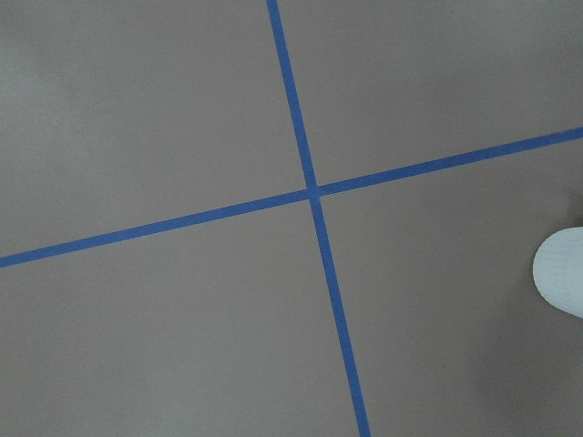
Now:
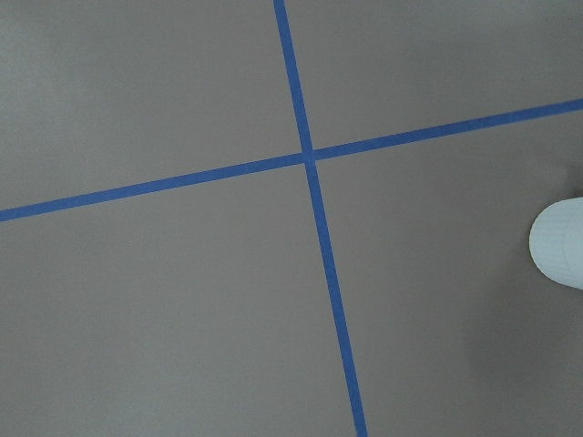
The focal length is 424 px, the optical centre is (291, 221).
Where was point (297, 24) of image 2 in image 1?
[298, 64]
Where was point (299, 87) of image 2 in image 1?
[302, 126]
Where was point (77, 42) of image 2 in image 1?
[90, 89]
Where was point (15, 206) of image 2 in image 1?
[36, 247]
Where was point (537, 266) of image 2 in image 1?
[542, 295]
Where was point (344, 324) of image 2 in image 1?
[352, 355]
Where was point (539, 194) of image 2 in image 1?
[542, 223]
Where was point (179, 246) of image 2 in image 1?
[191, 282]
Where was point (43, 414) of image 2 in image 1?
out of view
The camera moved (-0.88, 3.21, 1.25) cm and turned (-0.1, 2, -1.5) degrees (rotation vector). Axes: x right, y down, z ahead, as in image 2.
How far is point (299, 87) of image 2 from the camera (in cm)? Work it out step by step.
Same point in image 1: (302, 126)
Lens distortion: small
Without the rotation = (302, 126) rotated by (0.1, -2, 1.5) degrees = (290, 125)
Shift in y = 125 - 87 = 38 px
Pixels from centre = 125 - 221 = -96 px
Depth = (focal length * move down - pixels from centre * move ahead) / shift = (424 * 3.21 - (-96) * 1.25) / 38 = (1361.04 - (-120)) / 38 = 1481.04 / 38 = 39.0 cm
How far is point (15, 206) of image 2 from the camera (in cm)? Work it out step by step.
Same point in image 1: (36, 247)
Lens distortion: small
Without the rotation = (36, 247) rotated by (0.1, -2, 1.5) degrees = (15, 240)
Shift in y = 240 - 206 = 34 px
Pixels from centre = 240 - 221 = 19 px
Depth = (focal length * move down - pixels from centre * move ahead) / shift = (424 * 3.21 - 19 * 1.25) / 34 = (1361.04 - 23.75) / 34 = 1337.29 / 34 = 39.3 cm
